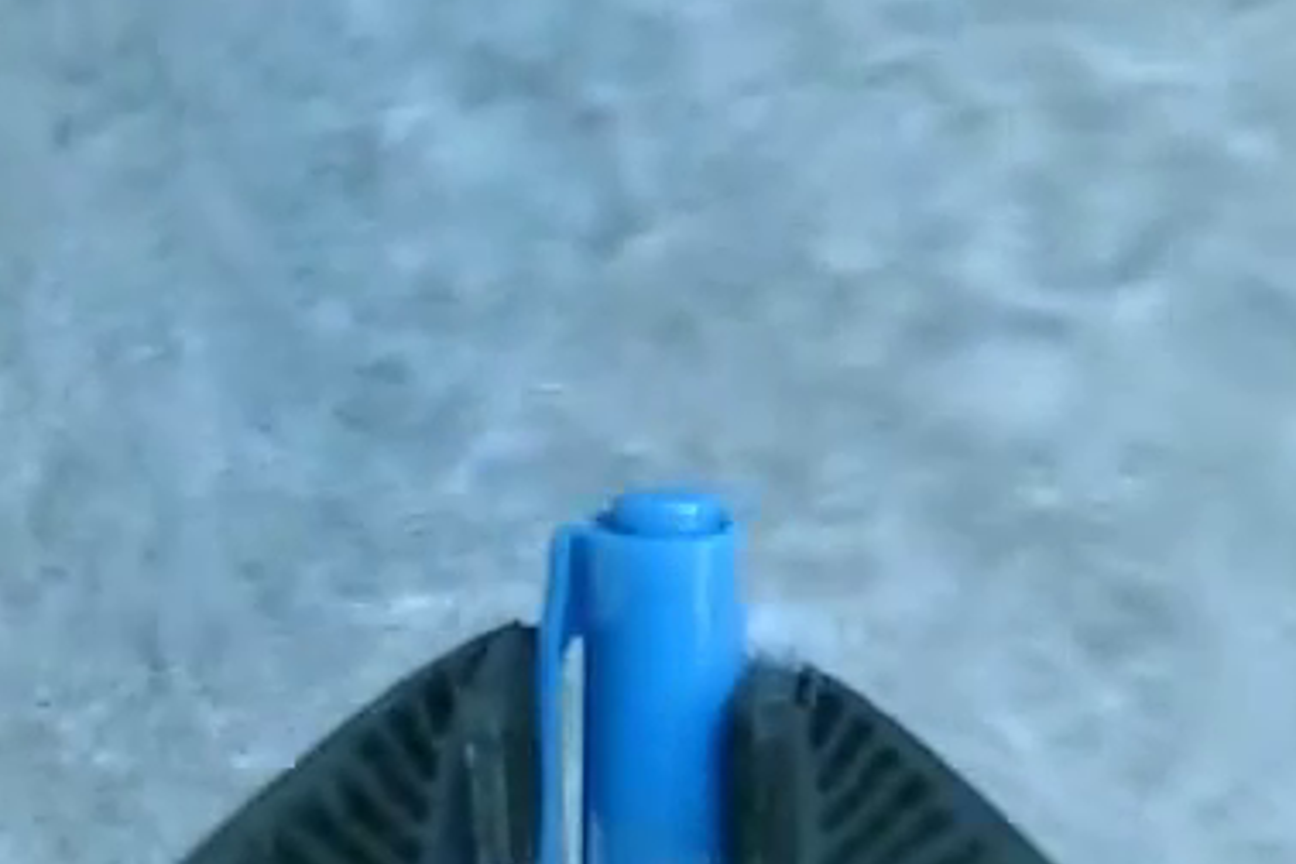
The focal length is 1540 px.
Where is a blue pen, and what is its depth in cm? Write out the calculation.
Location: (646, 581)
Edges: (540, 848), (721, 848)
Size in the image = 721 - 540 = 181 px
Actual size ≈ 1.4 cm
Depth = focal length × actual size / size in the image = 1540 × 1.4 / 181 = 11.9 cm
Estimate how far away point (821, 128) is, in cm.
18.9
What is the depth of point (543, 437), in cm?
19.0
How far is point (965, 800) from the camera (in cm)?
10.6
